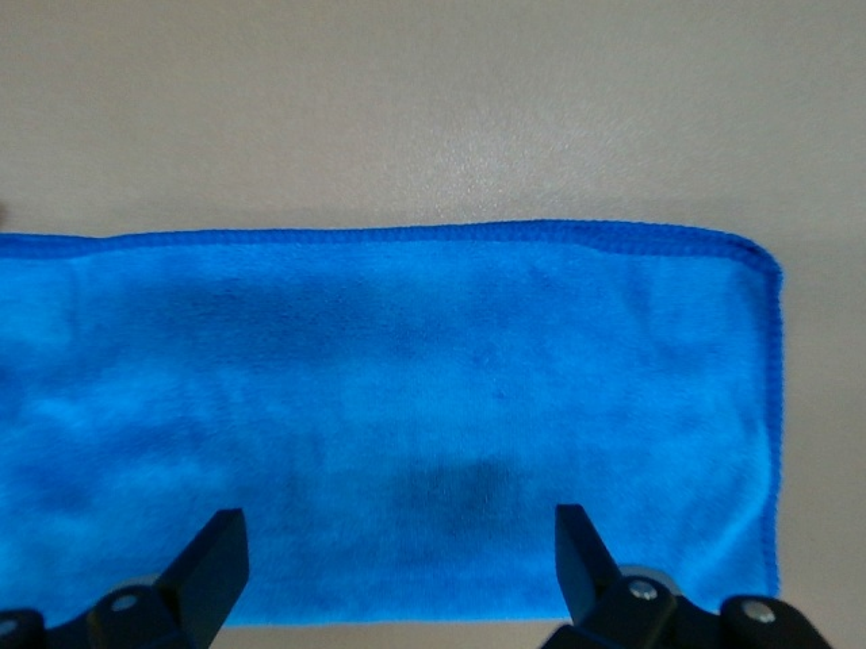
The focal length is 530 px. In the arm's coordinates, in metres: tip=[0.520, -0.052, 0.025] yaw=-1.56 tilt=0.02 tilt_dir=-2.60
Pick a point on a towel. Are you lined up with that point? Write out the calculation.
Towel: at (394, 421)
Where the gripper would land: (404, 484)
Offset right in the picture ≈ -0.004 m
Offset up in the picture ≈ 0.023 m
Picture right, in the arm's axes = (cos(yaw), sin(yaw)) = (cos(-1.56), sin(-1.56)) = (0.011, -1.000)
Picture up, in the arm's axes = (-sin(yaw), cos(yaw)) = (1.000, 0.011)
Move = offset right × picture right + offset up × picture up = -0.004 × (0.011, -1.000) + 0.023 × (1.000, 0.011) = (0.023, 0.004) m
New position = tip + move = (0.520, -0.052) + (0.023, 0.004) = (0.543, -0.048) m
Distance to move = √(0.023² + 0.004²) = 0.023 m
Lined up (within 0.02 m)? 0.023 ≥ 0.02, so no
